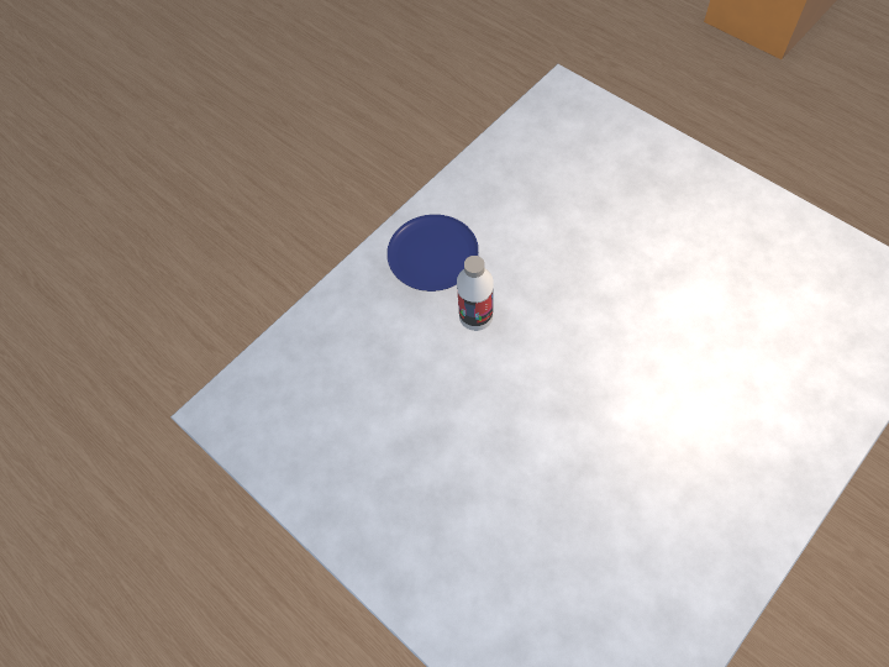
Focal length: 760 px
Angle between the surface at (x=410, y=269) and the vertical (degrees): 90
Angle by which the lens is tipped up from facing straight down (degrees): 29
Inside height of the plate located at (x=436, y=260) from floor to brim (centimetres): 0.9
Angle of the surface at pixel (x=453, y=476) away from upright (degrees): 90
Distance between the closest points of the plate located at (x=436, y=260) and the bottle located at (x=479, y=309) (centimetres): 3.5
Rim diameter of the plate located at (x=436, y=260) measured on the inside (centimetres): 15.1
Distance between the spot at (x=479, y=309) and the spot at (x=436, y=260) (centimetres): 16.5
